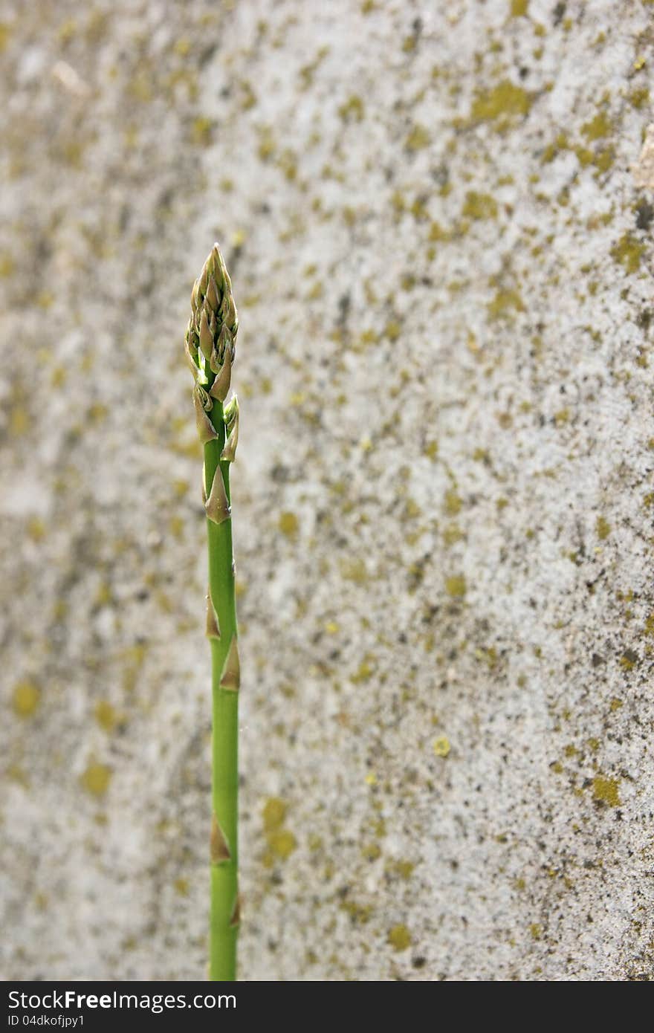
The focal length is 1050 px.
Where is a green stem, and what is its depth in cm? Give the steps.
Pixel: (221, 723)
Edges: (217, 401), (225, 979)
Size in pixels = sqrt((225 - 217)^2 + (979 - 401)^2) = 578 px
Physical size: about 14.9 cm
Distance from the camera = focal length * physical size / size in pixels = 1050 * 14.9 / 578 = 27.1 cm
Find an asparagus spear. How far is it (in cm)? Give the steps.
Pixel: (221, 595)
Edges: (216, 244), (227, 977)
Size in pixels = sqrt((227 - 216)^2 + (977 - 244)^2) = 733 px
Physical size: about 18.0 cm
Distance from the camera = focal length * physical size / size in pixels = 1050 * 18.0 / 733 = 25.8 cm
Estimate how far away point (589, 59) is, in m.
0.310
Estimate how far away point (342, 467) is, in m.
0.345
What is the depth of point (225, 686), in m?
0.265
